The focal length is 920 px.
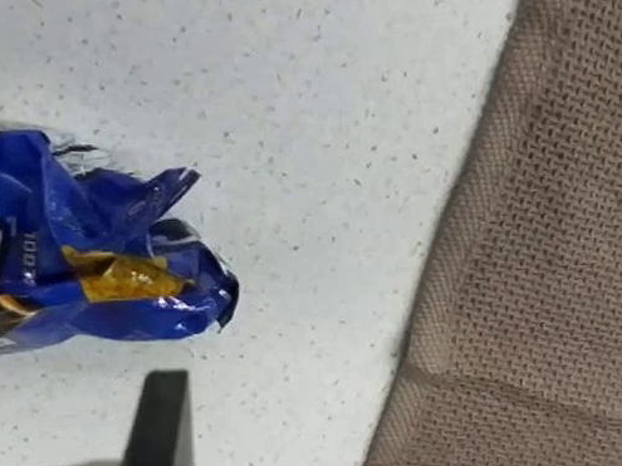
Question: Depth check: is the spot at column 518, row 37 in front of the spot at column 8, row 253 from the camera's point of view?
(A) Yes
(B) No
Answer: B

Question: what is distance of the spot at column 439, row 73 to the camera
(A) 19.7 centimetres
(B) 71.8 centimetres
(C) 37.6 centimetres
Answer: C

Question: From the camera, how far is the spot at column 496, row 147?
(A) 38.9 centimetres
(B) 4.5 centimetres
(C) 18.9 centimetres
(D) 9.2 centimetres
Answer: A

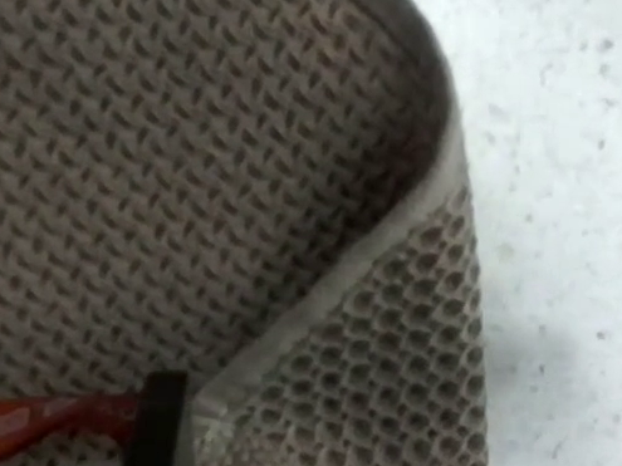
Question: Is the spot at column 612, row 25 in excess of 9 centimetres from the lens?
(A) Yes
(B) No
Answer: A

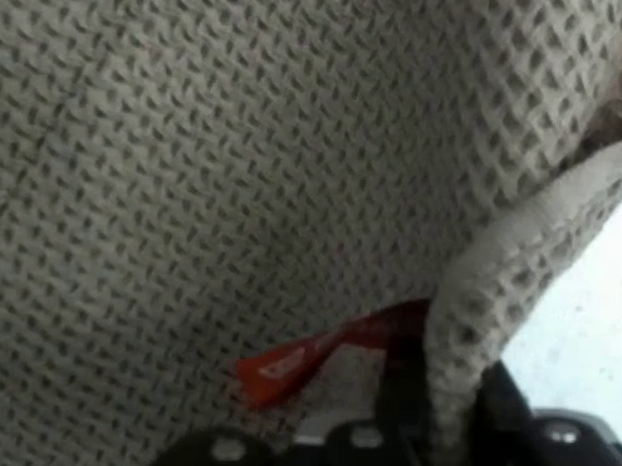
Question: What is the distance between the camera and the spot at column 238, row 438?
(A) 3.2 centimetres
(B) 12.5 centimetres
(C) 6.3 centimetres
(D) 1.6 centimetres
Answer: B

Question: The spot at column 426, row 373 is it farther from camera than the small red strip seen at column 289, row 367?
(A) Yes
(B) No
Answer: B

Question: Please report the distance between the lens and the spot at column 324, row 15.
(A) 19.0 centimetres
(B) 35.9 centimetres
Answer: A

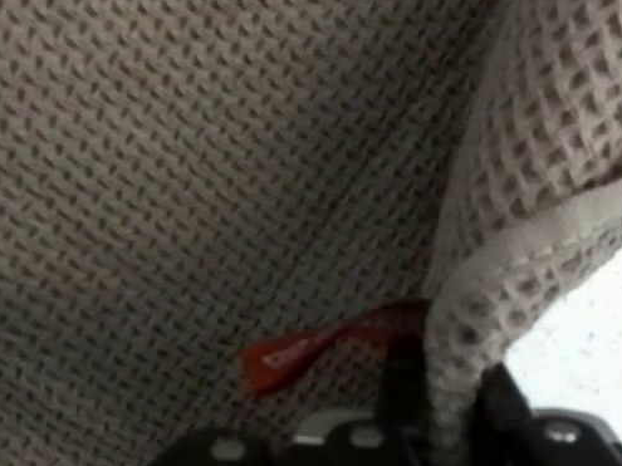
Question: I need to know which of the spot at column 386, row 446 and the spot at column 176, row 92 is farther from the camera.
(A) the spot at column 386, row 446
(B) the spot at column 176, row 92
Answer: B

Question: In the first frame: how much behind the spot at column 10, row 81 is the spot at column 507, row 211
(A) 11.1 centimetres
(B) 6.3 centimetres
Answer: B

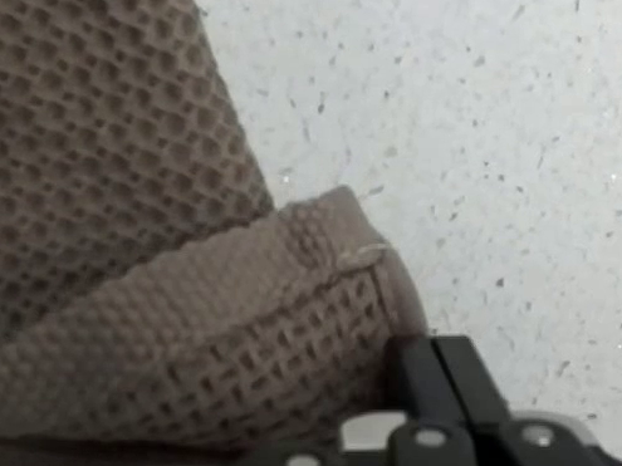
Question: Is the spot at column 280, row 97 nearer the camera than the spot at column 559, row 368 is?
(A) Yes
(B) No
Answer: A

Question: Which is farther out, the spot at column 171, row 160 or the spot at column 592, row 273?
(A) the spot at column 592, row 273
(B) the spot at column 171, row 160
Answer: A

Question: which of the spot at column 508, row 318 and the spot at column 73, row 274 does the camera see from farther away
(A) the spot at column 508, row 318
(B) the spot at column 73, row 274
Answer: A

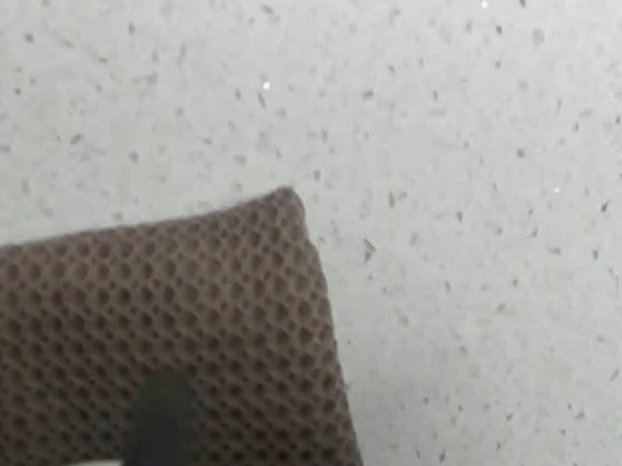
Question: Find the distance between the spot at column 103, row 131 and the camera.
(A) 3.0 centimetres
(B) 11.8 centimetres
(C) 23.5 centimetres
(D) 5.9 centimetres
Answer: C

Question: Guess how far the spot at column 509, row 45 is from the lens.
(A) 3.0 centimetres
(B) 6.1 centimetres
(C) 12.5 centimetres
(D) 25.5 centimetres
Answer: D

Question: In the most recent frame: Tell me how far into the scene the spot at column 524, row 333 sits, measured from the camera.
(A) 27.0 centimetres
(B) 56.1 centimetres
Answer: A

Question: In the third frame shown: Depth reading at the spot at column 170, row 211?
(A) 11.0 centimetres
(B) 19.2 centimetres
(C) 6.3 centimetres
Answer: B

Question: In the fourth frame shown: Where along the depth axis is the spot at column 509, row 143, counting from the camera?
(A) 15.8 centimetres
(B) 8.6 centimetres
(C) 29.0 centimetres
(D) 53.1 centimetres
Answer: A

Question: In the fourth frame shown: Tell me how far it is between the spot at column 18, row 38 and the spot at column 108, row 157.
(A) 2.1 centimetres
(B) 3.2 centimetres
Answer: B

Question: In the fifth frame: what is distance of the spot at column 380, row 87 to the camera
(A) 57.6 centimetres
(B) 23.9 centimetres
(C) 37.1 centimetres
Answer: B

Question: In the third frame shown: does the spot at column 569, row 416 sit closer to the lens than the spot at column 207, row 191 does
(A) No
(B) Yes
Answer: B

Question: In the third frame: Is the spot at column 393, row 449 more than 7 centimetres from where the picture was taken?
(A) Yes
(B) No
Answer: A

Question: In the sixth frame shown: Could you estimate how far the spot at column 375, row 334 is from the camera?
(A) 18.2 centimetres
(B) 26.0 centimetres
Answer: B

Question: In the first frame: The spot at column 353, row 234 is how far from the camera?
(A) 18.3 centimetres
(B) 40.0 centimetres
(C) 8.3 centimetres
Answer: B

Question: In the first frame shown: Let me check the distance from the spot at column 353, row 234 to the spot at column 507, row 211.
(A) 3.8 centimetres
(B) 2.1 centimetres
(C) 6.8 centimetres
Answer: C

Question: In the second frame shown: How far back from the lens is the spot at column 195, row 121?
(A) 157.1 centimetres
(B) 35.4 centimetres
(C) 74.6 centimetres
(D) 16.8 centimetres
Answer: D

